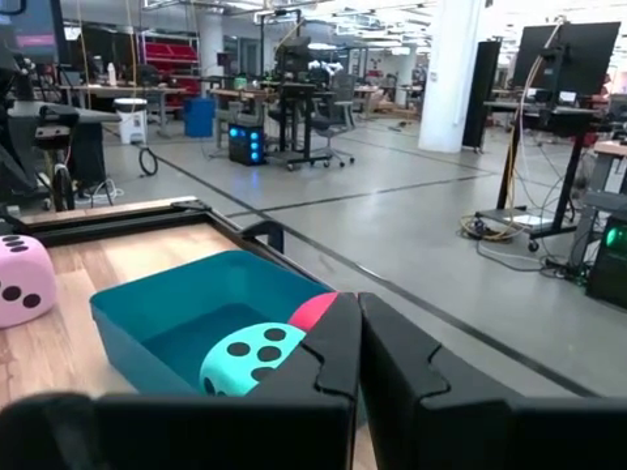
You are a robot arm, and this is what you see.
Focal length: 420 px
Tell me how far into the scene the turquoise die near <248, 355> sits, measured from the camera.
around 0.31 m
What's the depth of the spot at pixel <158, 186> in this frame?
around 4.06 m
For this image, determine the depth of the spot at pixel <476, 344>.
around 2.00 m
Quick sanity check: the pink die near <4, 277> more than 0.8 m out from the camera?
no
